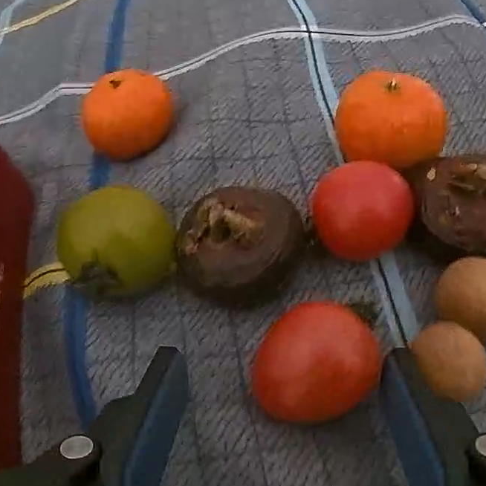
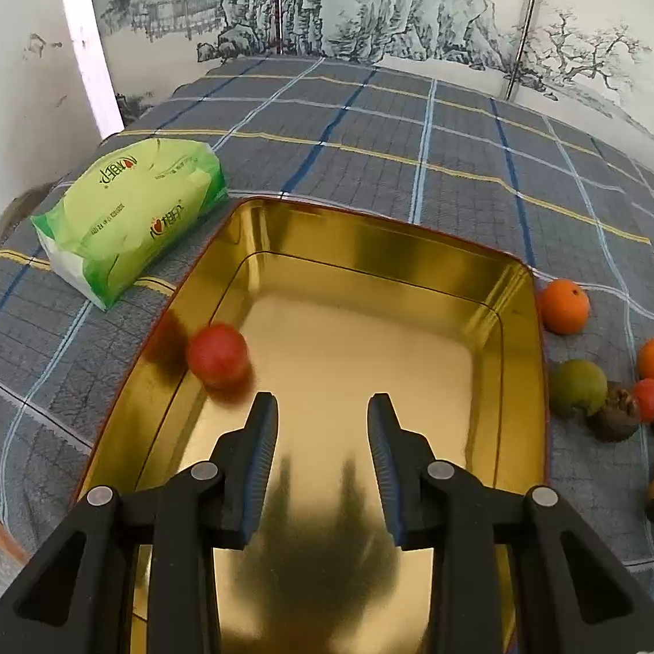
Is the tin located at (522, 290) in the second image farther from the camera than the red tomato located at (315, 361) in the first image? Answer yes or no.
yes
